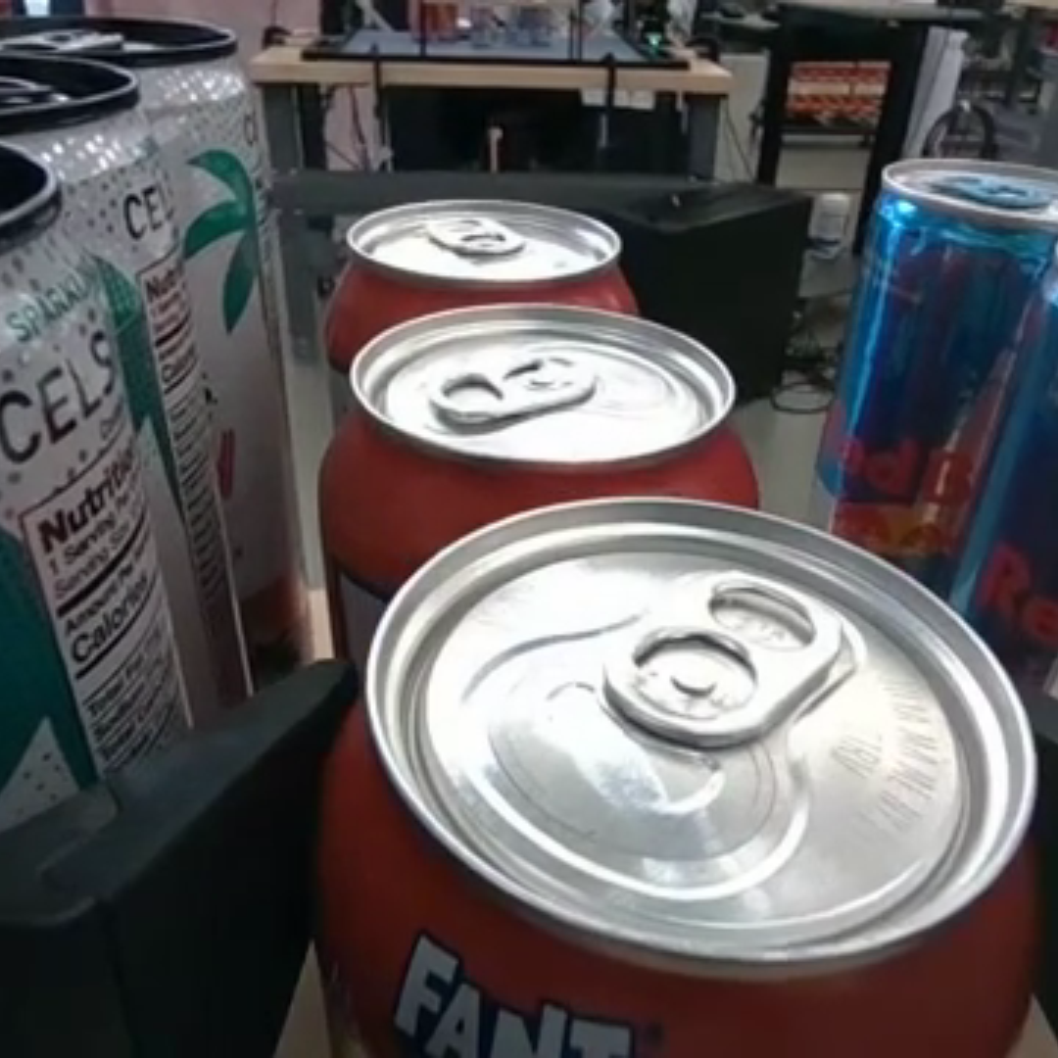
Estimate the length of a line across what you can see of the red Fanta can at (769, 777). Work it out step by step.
Physical span ≈ 5.9 cm
Opposite edges: (327, 777), (1035, 777)
Span in the image = 1035 − 327 = 708 px
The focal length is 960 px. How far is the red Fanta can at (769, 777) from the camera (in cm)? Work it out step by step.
Depth = focal length × physical span / span in the image = 960 × 5.9 / 708 = 8.0 cm
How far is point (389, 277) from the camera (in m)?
0.175
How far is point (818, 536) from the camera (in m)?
0.099
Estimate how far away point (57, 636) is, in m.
0.083
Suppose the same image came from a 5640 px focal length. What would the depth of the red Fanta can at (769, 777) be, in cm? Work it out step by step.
Depth = focal length × physical span / span in the image = 5640 × 5.9 / 708 = 47.0 cm
